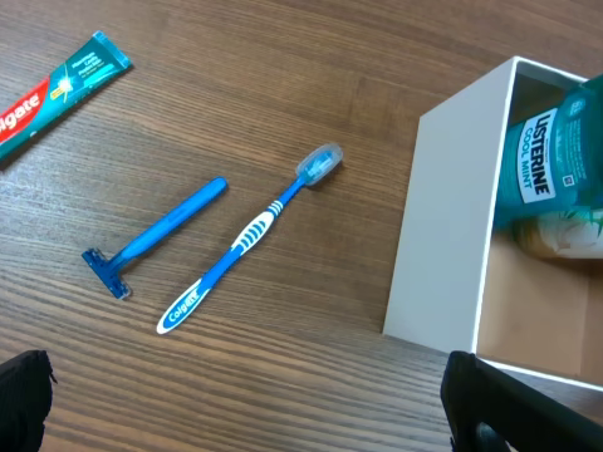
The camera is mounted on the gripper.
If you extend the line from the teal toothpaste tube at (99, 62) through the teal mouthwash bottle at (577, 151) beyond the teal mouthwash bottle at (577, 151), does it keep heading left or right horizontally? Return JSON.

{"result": "right"}

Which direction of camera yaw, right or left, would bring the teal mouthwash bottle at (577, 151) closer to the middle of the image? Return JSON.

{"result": "right"}

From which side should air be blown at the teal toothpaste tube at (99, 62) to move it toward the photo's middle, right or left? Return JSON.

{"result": "left"}

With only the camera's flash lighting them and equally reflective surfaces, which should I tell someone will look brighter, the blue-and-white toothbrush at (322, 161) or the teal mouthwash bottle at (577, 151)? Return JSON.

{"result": "the teal mouthwash bottle"}

